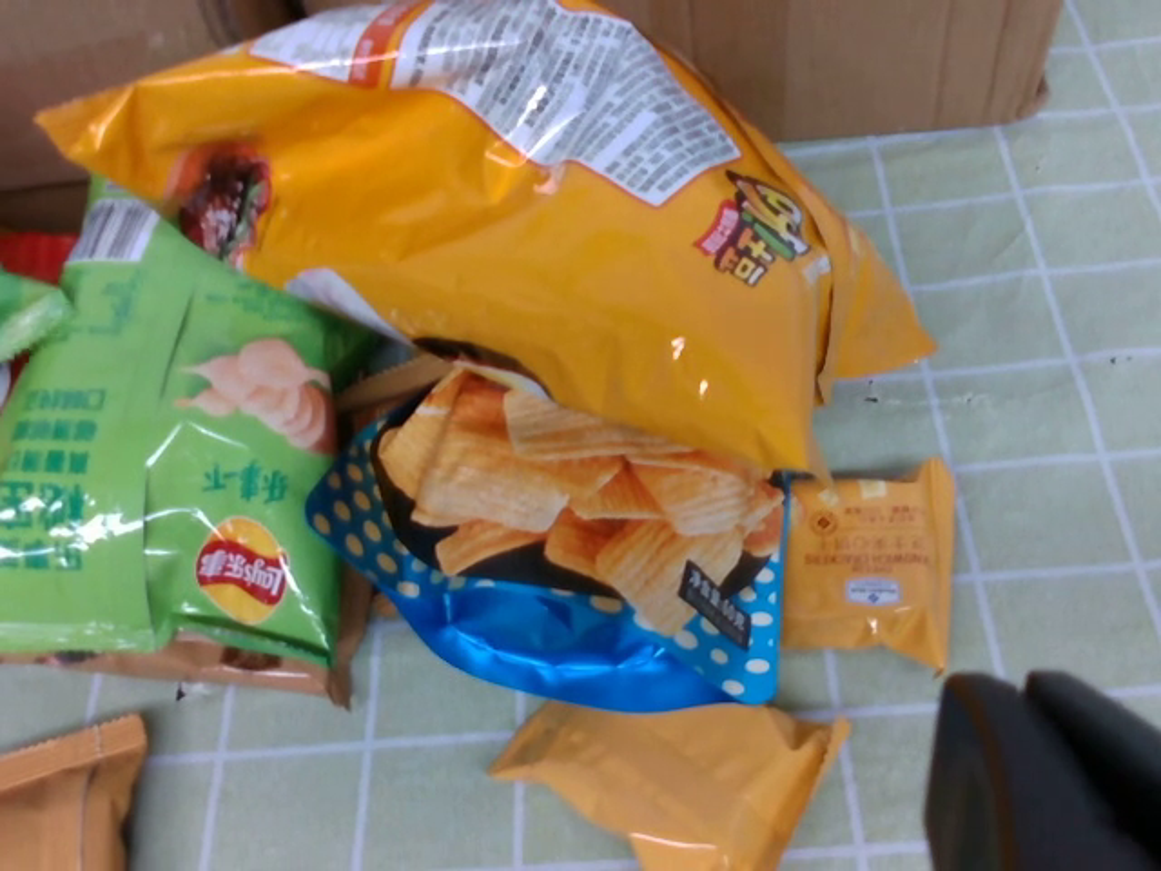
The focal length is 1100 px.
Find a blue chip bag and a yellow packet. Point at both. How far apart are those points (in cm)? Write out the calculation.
Blue chip bag: pixel (530, 625), depth ≈ 30.1 cm
Yellow packet: pixel (873, 543), depth ≈ 32.2 cm
Gap across the image ≈ 10.1 cm
Depth gap = 32.2 - 30.1 = 2.1 cm
Distance = sqrt(gap across the image^2 + depth gap^2) = sqrt(10.1^2 + 2.1^2) = 10.3 cm
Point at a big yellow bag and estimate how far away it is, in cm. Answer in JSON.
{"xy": [494, 180], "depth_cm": 28.2}
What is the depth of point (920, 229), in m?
0.418
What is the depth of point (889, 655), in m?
0.330
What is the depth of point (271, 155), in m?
0.307
